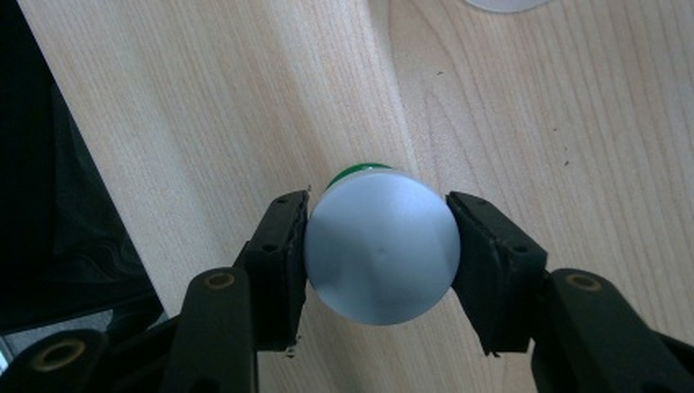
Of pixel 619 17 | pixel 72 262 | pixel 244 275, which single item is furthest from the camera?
pixel 72 262

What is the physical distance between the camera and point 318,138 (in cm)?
14.0

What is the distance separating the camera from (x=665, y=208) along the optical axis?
0.14 meters

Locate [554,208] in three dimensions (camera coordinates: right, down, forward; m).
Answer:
(0.084, 0.005, 0.143)

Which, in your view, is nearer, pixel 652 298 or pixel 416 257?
pixel 416 257

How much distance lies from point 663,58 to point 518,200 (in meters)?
0.07

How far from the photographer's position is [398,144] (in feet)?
0.46

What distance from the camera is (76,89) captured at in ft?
0.45

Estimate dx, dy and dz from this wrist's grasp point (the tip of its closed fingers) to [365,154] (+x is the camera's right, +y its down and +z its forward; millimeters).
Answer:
(-1, -23, 28)

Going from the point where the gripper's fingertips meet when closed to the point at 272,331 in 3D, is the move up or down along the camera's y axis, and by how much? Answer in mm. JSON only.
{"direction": "down", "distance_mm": 22}

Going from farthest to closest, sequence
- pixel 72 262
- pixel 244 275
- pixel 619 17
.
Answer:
1. pixel 72 262
2. pixel 619 17
3. pixel 244 275

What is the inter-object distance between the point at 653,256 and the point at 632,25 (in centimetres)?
9.2

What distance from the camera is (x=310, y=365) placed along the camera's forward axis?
0.503 feet

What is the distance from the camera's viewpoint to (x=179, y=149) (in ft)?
0.46

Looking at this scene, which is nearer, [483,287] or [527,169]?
[483,287]

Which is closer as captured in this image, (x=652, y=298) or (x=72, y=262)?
(x=652, y=298)

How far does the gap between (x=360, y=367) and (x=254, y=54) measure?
13.6 cm

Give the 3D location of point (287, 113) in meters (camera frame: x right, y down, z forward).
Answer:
(-0.023, -0.032, 0.138)

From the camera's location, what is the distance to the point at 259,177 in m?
0.14

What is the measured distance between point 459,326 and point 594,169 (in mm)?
84

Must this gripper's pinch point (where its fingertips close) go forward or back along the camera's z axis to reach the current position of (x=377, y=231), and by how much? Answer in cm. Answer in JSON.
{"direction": "back", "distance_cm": 2.7}

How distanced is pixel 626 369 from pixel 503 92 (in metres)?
0.11

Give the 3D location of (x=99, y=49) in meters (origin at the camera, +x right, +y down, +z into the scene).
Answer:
(-0.095, -0.056, 0.136)

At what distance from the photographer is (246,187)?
143 millimetres

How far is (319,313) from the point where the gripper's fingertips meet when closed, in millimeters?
61

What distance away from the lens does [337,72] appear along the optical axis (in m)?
0.14

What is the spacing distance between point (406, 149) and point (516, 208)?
5.1 centimetres
